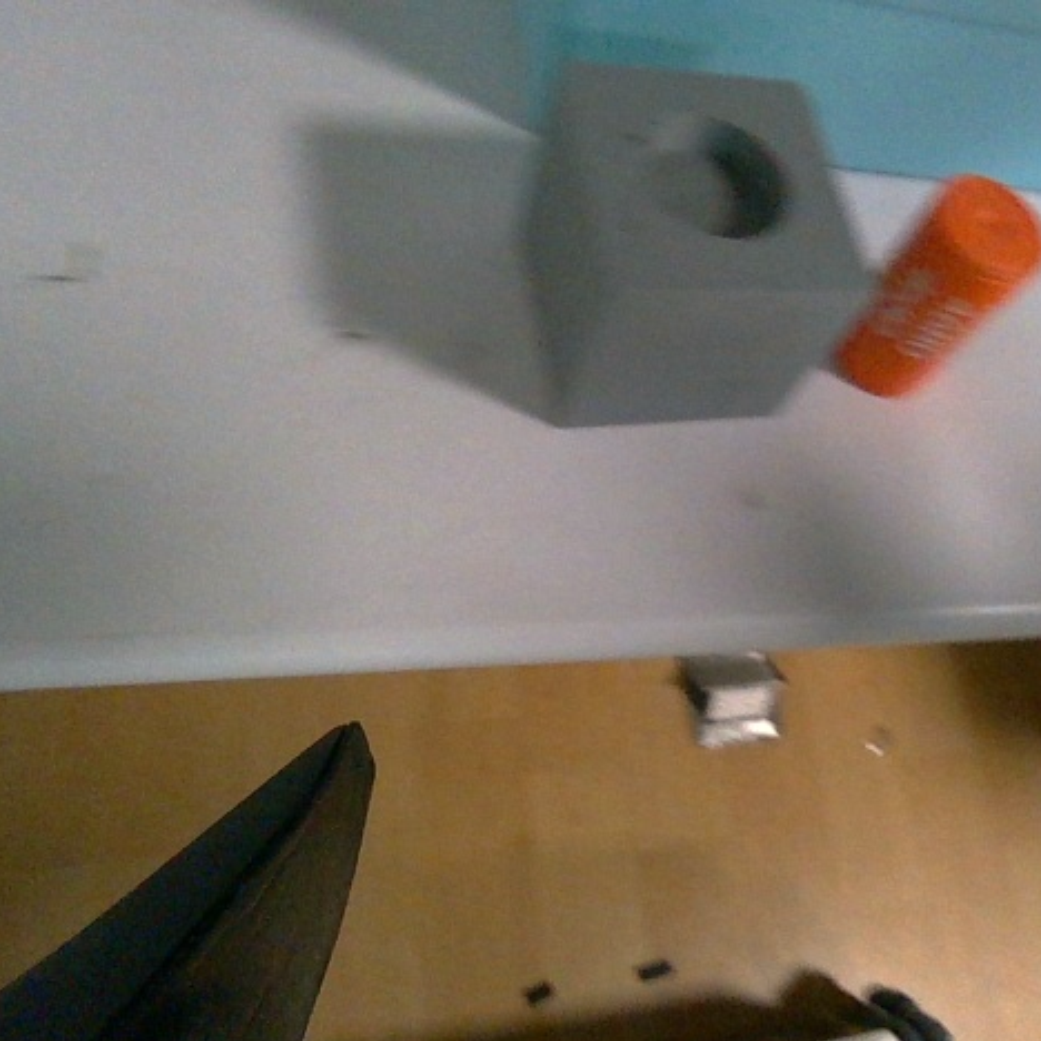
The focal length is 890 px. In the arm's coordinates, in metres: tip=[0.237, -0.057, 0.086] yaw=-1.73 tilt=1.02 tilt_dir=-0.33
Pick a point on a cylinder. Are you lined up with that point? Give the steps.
Cylinder: pixel (939, 288)
Where the gripper would land, going straight down: (479, 892)
Error right in the image ≈ 0.130 m
Error up in the image ≈ 0.195 m
Image right, in the arm's axes = (cos(yaw), sin(yaw)) = (cos(-1.73), sin(-1.73)) = (-0.159, -0.987)
Image up, in the arm's axes = (-sin(yaw), cos(yaw)) = (0.987, -0.159)
Move = error right × image right + error up × image up = 0.130 × (-0.159, -0.987) + 0.195 × (0.987, -0.159) = (0.172, -0.159) m
Goal = tip + move = (0.237, -0.057) + (0.172, -0.159) = (0.409, -0.216) m
Length of the move = √(0.172² + (-0.159)²) = 0.234 m
Lined up (within 0.02 m)? 0.234 ≥ 0.02, so no
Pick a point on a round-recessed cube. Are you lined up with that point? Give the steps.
Round-recessed cube: pixel (679, 270)
Where the gripper would land, going straight down: (479, 892)
Error right in the image ≈ 0.029 m
Error up in the image ≈ 0.161 m
Image right, in the arm's axes = (cos(yaw), sin(yaw)) = (cos(-1.73), sin(-1.73)) = (-0.159, -0.987)
Image up, in the arm's axes = (-sin(yaw), cos(yaw)) = (0.987, -0.159)
Move = error right × image right + error up × image up = 0.029 × (-0.159, -0.987) + 0.161 × (0.987, -0.159) = (0.154, -0.054) m
Goal = tip + move = (0.237, -0.057) + (0.154, -0.054) = (0.391, -0.111) m
Length of the move = √(0.154² + (-0.054)²) = 0.163 m
Lined up (within 0.02 m)? 0.163 ≥ 0.02, so no
